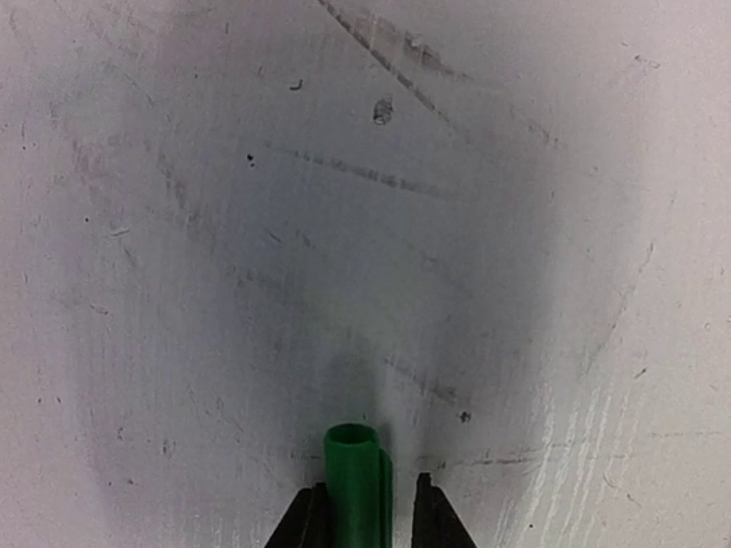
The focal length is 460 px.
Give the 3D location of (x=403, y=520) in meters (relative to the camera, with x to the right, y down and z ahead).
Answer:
(0.009, 0.059, 0.099)

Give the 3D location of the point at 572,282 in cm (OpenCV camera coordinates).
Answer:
(4.4, 0.2, 9.2)

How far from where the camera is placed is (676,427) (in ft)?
0.324

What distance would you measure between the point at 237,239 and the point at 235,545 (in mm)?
76

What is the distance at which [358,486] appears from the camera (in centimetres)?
8.7

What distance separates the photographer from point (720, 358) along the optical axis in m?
0.097

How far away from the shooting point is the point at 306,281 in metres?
0.090

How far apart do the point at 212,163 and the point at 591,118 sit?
8.0cm

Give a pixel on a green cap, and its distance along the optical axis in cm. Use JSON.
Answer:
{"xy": [354, 523], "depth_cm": 8.7}

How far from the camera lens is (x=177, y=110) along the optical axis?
8.5 cm

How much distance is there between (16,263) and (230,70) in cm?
6.8

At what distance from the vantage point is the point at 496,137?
0.088 metres

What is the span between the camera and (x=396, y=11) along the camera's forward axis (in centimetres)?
8.3

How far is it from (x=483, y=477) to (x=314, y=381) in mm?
46

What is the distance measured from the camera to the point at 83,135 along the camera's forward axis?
0.277ft
